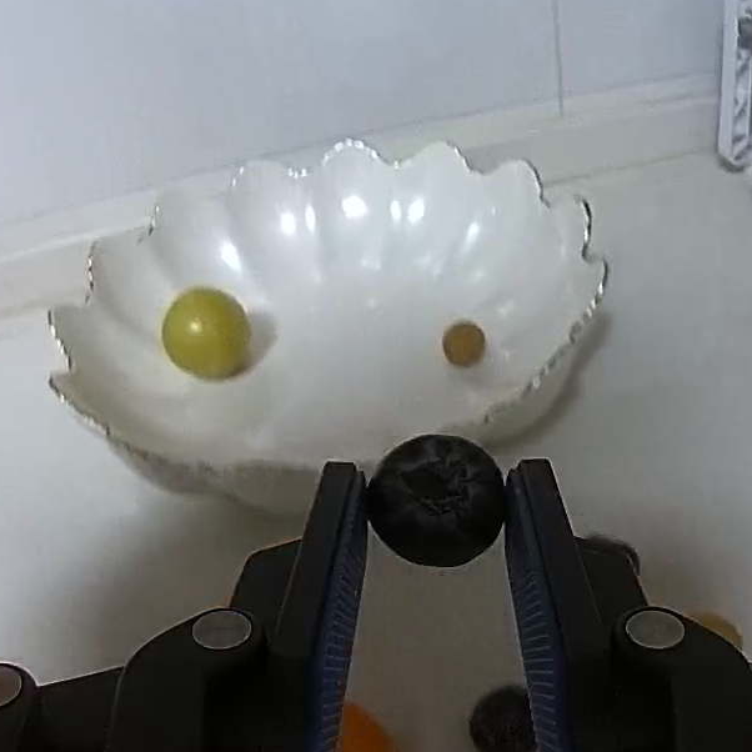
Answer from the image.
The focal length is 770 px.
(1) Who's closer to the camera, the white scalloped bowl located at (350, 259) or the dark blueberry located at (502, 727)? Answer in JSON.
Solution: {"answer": "dark blueberry"}
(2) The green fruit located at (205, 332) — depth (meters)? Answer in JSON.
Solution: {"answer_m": 0.389}
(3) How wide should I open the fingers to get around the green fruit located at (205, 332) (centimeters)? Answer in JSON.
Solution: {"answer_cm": 4.8}
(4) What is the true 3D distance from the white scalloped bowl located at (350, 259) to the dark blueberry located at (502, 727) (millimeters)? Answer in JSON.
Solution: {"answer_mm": 317}
